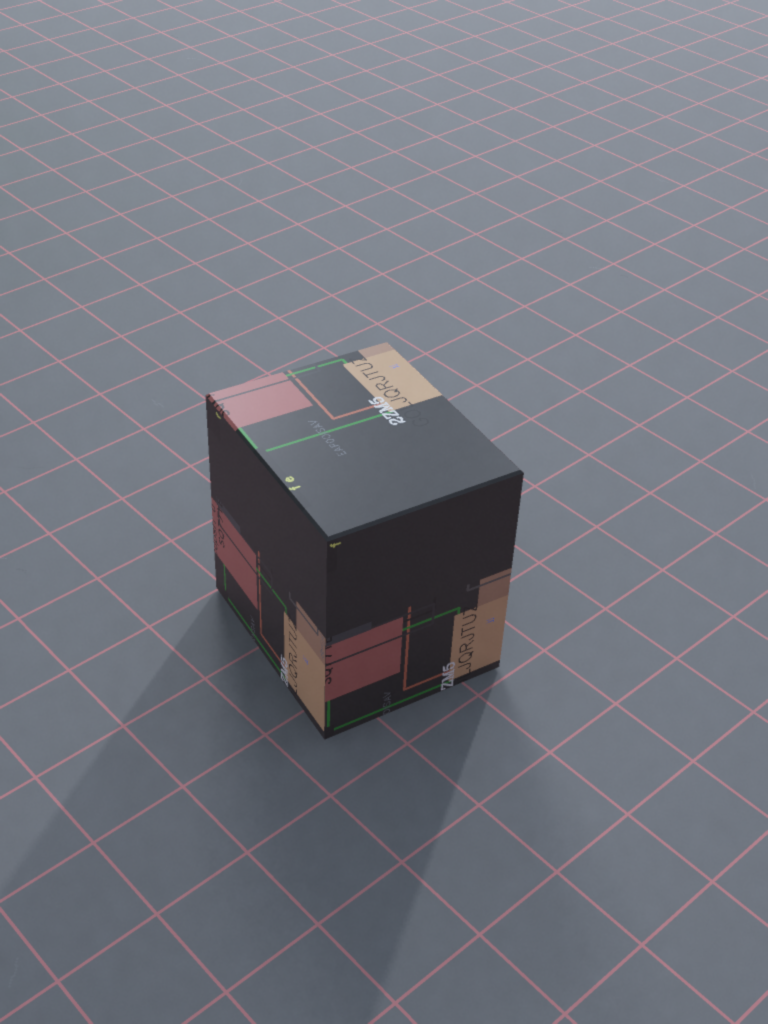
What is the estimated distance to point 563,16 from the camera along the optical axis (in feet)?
2.70

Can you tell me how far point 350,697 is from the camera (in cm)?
37.6

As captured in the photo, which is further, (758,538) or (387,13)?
(387,13)

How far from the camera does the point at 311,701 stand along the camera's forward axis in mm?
381

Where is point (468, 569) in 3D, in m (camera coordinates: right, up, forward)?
(0.023, -0.015, 0.370)

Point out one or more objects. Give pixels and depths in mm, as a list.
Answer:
- box (361,533): 340 mm

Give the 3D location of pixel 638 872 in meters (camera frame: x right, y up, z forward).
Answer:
(0.065, -0.092, 0.352)

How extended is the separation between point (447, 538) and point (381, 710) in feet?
0.20

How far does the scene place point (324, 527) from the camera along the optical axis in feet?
1.11

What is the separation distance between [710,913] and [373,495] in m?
0.13

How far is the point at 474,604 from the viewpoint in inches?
15.00

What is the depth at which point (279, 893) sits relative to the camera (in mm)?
343

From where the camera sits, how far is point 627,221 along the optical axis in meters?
0.62

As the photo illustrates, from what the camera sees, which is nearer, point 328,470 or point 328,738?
point 328,470

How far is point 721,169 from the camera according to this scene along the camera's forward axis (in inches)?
26.38

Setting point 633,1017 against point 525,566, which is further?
point 525,566

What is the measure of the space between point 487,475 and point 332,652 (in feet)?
0.20

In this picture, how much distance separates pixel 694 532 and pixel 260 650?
0.15 metres
